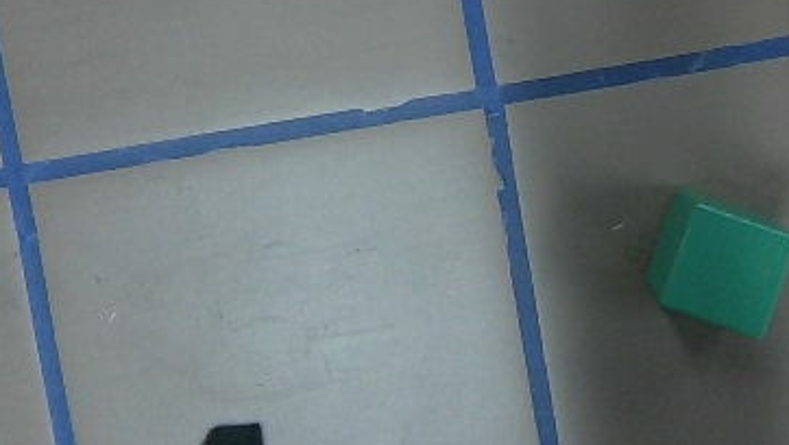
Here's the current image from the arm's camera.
1. check: width of the green block at (x=722, y=265) < 3 cm?
No.
2. Depth to the green block at (x=722, y=265), please.
44.7 cm.
